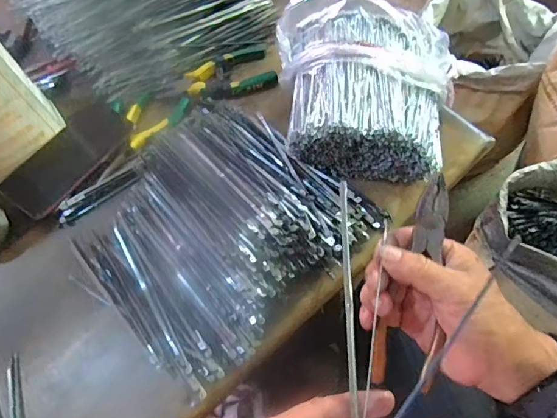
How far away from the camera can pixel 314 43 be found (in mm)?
519

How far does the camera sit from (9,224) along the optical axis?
53.6cm

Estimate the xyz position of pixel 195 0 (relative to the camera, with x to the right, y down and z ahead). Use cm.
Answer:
(-11.1, -28.5, 61.9)

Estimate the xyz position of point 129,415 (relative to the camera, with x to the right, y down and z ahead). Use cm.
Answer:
(-13.6, 19.2, 43.7)

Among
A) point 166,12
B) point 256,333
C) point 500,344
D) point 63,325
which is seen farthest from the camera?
point 166,12

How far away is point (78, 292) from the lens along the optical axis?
49.6cm

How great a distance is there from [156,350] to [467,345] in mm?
300

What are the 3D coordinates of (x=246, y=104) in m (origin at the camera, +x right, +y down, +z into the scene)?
(-0.039, -0.138, 0.592)

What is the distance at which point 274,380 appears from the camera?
0.988 metres

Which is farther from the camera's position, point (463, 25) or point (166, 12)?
point (463, 25)

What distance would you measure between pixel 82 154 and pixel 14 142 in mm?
104

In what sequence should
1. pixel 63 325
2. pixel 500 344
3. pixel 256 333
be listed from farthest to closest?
1. pixel 63 325
2. pixel 256 333
3. pixel 500 344

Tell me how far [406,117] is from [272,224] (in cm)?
18.3

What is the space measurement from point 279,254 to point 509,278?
1.063ft

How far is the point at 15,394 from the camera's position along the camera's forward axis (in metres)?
0.463

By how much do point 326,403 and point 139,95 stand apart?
477 millimetres

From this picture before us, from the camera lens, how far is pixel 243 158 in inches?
18.83

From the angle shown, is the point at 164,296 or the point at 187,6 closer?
the point at 164,296

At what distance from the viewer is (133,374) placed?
1.477 feet

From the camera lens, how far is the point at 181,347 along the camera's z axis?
17.52 inches

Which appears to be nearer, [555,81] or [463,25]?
[555,81]

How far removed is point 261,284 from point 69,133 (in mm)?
383

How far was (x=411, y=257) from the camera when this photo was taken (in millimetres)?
297
